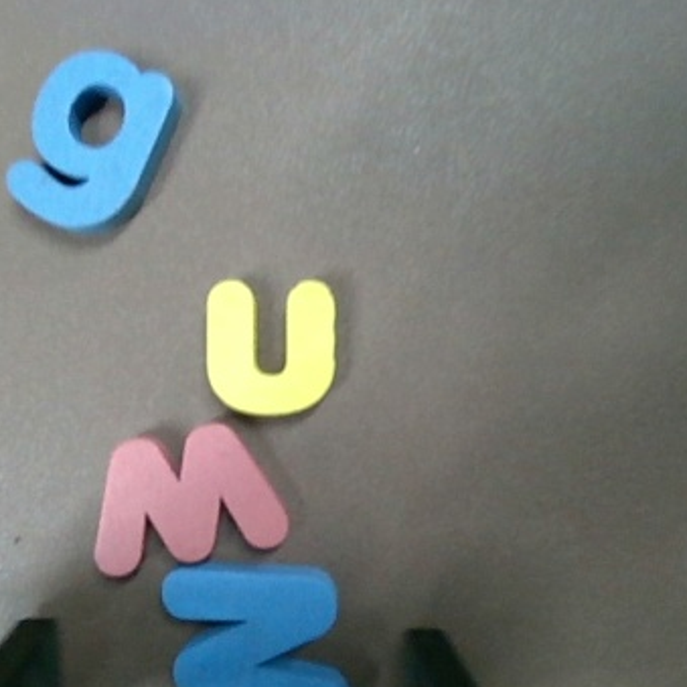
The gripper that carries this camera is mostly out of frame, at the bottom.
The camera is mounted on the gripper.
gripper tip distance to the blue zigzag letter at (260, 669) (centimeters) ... 2.5
